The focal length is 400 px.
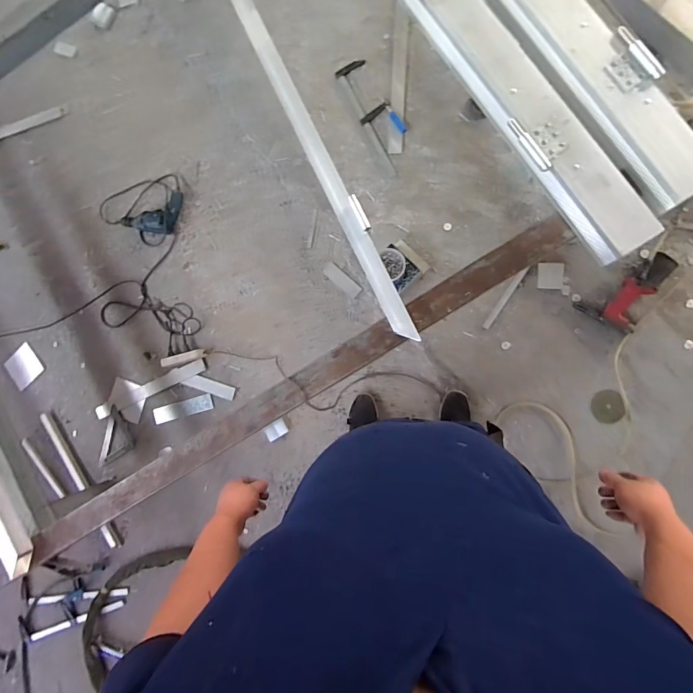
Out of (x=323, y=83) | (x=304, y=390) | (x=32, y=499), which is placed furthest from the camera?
(x=323, y=83)

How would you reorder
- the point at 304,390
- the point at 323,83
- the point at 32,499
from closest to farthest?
the point at 304,390
the point at 32,499
the point at 323,83

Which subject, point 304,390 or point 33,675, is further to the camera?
point 33,675

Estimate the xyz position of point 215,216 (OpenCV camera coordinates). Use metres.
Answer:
(-0.523, -0.520, 1.602)

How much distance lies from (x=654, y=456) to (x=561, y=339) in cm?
48.7

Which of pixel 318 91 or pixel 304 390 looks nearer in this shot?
pixel 304 390

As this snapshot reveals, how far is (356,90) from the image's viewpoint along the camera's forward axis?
154.0 centimetres

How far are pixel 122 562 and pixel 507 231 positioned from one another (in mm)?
1916

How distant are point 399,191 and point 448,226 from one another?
226 millimetres

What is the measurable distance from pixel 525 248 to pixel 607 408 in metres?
0.736

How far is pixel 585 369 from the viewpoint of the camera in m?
1.381

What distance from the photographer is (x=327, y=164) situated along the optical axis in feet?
3.354

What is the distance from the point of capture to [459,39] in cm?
94.2

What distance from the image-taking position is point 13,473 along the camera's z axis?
125.9 centimetres

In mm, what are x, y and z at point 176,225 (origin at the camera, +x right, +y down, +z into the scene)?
(-687, -487, 1616)

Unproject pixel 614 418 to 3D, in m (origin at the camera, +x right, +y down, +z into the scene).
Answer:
(0.902, 0.242, 1.346)

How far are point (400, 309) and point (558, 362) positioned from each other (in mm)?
756

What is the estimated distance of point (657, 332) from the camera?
4.438 ft

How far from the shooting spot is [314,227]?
5.070 feet

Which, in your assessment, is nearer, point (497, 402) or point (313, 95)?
point (497, 402)

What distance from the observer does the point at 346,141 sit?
154.3 centimetres

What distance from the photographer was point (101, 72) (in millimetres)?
1744

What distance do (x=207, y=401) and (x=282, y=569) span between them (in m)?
1.350
